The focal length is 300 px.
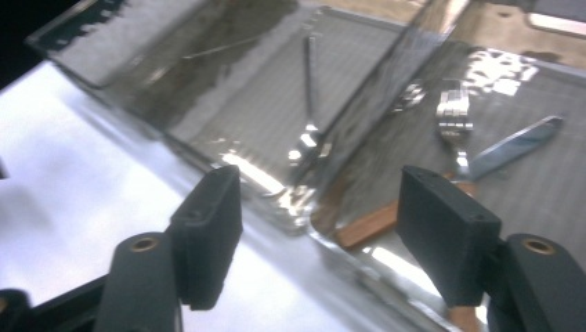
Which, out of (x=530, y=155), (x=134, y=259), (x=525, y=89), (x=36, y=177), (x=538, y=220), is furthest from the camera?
(x=36, y=177)

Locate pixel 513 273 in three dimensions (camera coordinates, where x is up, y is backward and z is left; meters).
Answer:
(-0.022, -0.060, -0.045)

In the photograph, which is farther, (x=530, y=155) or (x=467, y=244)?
(x=530, y=155)

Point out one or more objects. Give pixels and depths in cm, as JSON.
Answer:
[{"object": "fork", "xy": [455, 112], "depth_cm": 25.5}, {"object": "wooden-handled knife", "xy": [516, 145], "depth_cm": 23.1}]

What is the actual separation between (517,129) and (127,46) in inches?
17.11

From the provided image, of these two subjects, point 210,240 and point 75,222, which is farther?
point 75,222

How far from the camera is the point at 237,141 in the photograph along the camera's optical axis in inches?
11.16

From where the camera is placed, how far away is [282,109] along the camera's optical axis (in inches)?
11.58

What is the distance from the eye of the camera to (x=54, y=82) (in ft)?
1.30

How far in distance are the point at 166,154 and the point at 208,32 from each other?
0.18m

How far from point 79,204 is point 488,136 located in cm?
36.7

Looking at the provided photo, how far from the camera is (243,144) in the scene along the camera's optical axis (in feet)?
0.92

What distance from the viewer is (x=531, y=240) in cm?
6.6

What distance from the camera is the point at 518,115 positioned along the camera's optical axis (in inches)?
9.60

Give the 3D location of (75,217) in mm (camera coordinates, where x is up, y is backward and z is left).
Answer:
(-48, -276, 201)

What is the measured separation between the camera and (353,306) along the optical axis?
0.20 metres

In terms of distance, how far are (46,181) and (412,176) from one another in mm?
360

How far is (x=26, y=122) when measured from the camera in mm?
361
